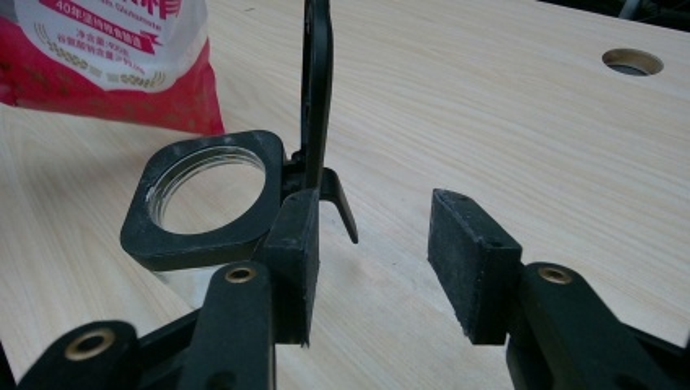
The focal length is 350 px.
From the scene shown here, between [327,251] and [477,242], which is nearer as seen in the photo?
[477,242]

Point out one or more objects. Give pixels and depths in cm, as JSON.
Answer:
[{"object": "lid", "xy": [316, 80], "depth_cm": 9.5}]

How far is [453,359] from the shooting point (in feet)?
0.611

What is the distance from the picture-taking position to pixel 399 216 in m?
0.247

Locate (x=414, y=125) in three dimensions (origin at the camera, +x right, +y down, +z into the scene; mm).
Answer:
(61, -61, 305)

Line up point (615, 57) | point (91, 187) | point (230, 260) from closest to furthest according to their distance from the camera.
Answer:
point (230, 260)
point (91, 187)
point (615, 57)

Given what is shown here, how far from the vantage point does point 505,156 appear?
27.3 centimetres

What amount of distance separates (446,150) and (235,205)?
0.561 ft

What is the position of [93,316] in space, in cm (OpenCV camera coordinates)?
(-15.8, 7.6, 22.2)

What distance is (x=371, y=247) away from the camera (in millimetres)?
233

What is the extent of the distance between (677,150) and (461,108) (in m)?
0.160

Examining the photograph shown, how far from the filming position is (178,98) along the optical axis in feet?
0.854

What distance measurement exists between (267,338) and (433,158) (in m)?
0.245

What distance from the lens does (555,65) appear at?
13.41 inches

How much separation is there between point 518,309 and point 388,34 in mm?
395

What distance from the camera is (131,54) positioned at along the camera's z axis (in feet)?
0.750

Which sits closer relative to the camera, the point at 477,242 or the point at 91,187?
the point at 477,242

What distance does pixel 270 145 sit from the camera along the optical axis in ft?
0.605
